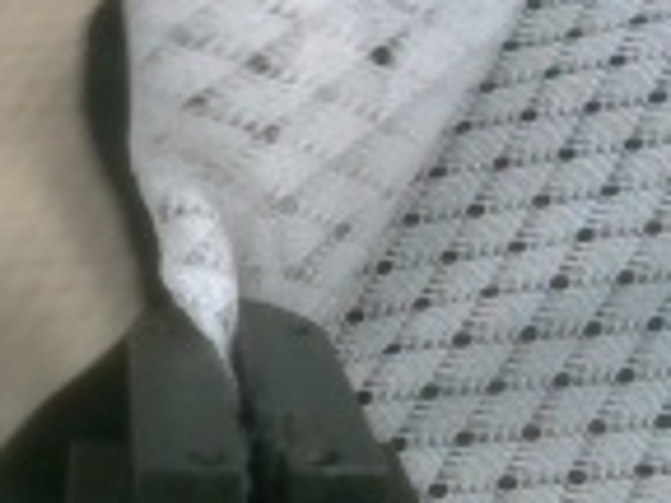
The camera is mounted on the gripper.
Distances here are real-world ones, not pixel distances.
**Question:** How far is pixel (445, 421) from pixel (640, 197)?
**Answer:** Straight line: 50 mm.

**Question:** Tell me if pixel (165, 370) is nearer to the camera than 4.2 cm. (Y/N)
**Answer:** N

